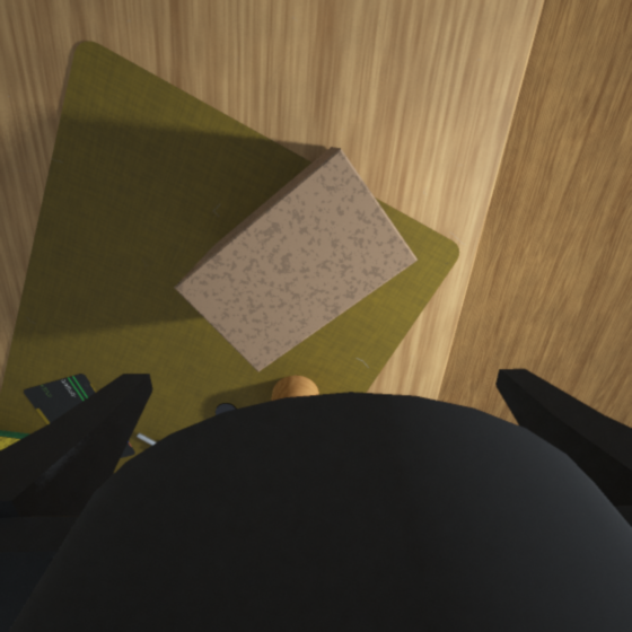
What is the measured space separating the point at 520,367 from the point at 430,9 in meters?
1.016

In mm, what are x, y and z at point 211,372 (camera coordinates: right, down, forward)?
(-81, 44, 294)

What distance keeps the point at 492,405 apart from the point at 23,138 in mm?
1156

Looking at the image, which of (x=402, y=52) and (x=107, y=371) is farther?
(x=107, y=371)

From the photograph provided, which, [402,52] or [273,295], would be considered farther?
[402,52]

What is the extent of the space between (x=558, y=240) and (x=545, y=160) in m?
0.189

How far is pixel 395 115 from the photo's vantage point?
225mm

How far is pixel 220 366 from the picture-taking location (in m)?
0.292

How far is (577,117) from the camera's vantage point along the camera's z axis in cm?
78.7

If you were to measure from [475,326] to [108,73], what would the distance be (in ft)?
3.113

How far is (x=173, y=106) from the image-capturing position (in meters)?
0.220

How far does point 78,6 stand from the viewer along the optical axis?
0.202 meters

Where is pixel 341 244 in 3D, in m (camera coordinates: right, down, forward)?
(0.011, -0.032, 0.169)

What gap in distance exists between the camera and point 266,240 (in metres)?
0.168

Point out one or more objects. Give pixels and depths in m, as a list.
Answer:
- coin [224,407]: 0.306 m
- box [297,262]: 0.172 m

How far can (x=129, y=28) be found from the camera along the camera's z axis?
0.206 m

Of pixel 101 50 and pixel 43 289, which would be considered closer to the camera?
pixel 101 50

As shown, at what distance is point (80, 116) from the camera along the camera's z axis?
0.221 m
